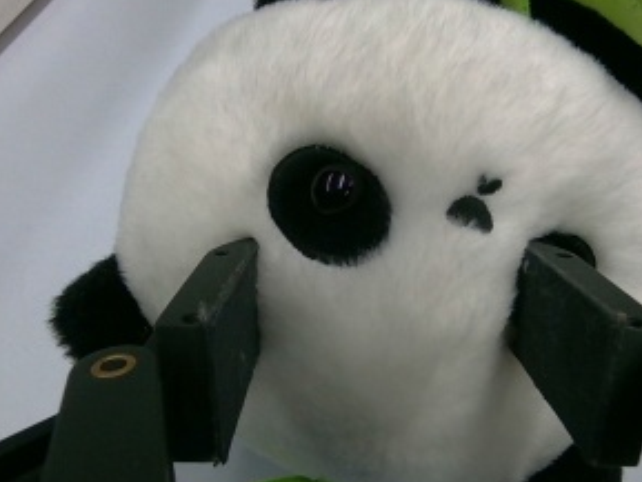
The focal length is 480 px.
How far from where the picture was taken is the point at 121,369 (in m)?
0.07

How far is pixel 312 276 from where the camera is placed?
96 mm

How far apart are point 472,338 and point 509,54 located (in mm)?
58

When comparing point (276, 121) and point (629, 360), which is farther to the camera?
point (276, 121)

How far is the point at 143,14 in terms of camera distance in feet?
0.87

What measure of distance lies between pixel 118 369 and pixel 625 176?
9.1cm

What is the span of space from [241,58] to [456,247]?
5.6 centimetres

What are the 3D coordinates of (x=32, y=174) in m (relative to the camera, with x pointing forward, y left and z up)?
(0.221, 0.129, 0.030)

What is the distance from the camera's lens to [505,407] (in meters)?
0.10

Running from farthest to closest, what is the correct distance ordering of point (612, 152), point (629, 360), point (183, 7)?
point (183, 7)
point (612, 152)
point (629, 360)

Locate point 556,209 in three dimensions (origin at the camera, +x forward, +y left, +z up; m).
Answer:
(0.089, -0.044, 0.006)

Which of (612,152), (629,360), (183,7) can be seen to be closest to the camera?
(629,360)

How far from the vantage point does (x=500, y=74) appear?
9.5 centimetres

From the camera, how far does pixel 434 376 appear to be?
3.66 inches

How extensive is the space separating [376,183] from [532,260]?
3.2 centimetres

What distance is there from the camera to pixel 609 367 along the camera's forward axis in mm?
64

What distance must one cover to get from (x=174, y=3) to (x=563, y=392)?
274 millimetres

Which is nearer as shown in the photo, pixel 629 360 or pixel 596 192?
pixel 629 360

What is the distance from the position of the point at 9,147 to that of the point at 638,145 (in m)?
0.25

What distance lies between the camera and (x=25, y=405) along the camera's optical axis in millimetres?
174

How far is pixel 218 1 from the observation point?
0.27m

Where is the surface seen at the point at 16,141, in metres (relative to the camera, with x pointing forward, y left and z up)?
(0.230, 0.141, 0.047)

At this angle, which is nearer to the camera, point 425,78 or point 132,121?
point 425,78
